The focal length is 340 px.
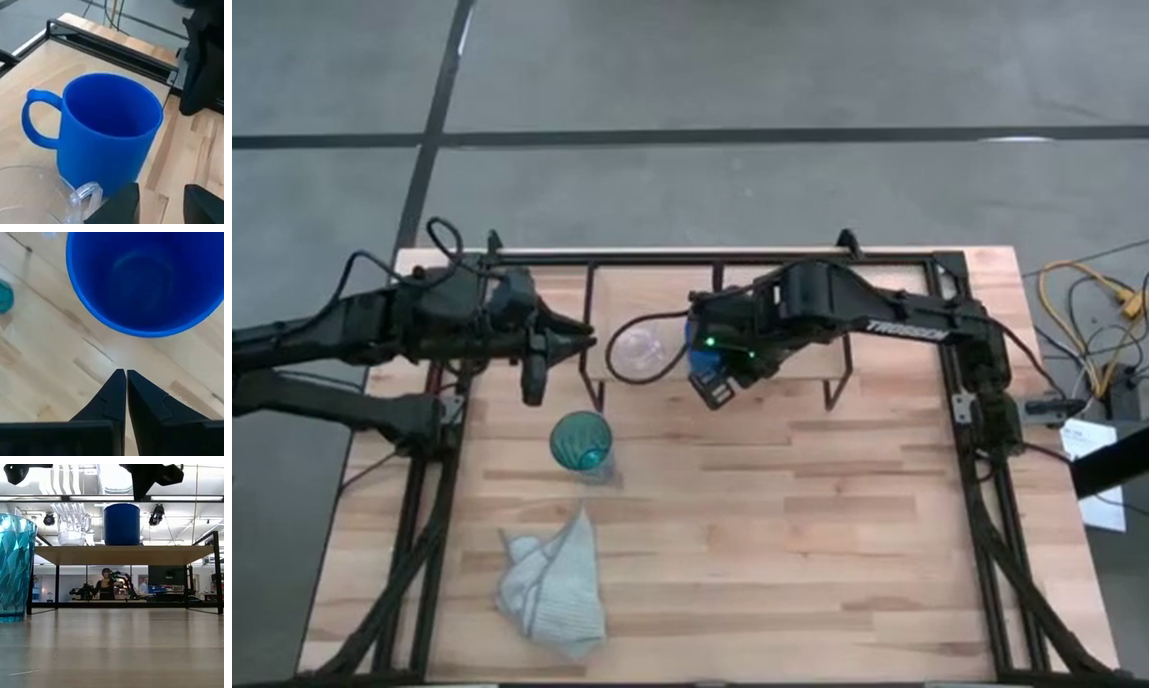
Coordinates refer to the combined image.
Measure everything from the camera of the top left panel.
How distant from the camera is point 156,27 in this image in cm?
278.7

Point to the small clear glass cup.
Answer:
[15,216]

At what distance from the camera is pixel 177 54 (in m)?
0.854

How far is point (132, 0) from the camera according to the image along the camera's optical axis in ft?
10.115

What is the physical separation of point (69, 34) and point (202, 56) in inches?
21.27

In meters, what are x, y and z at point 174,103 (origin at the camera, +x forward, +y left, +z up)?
(0.716, -0.134, 0.017)

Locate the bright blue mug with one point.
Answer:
[105,143]

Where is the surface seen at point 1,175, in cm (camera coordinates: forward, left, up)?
(31.3, 10.1, -5.9)

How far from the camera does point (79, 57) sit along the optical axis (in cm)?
49.8

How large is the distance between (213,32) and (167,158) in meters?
0.355

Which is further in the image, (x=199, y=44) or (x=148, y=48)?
(x=148, y=48)

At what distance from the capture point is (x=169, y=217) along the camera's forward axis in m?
0.493

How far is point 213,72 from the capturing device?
26.7 cm

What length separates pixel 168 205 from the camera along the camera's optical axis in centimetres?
50.8

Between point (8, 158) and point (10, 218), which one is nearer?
point (10, 218)

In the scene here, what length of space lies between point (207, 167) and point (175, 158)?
0.200ft

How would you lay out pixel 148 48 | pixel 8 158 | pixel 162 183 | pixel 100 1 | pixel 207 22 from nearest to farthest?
pixel 207 22 → pixel 8 158 → pixel 162 183 → pixel 148 48 → pixel 100 1

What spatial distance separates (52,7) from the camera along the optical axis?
2697 mm

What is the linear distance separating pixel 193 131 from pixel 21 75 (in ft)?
1.185
